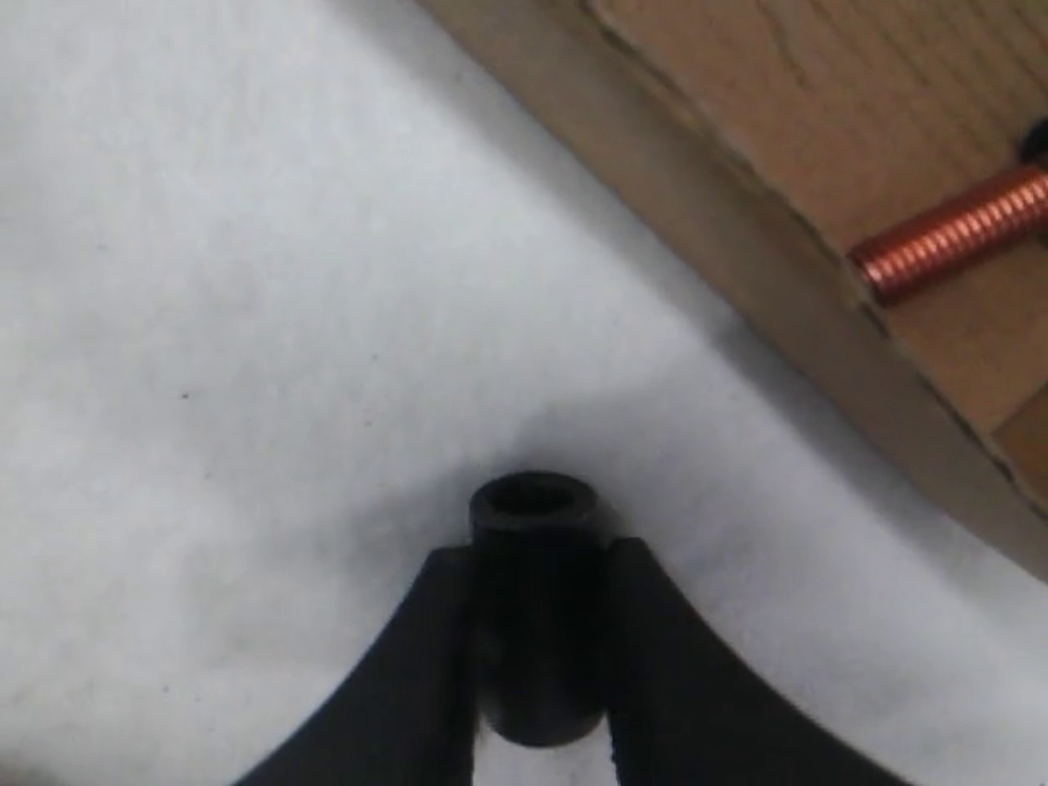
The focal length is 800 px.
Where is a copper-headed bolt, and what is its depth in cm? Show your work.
Position in the image: (1002, 212)
Endpoints: (946, 201), (976, 261)
Size in pixels = √((976 - 946)² + (261 - 201)²) = 67 px
True size ≈ 1.0 cm
Depth = focal length × true size / size in pixels = 800 × 1.0 / 67 = 11.9 cm
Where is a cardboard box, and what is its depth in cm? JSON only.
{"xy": [839, 115], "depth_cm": 12.3}
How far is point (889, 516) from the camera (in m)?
0.138
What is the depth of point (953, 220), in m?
0.123
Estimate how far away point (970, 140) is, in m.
0.127
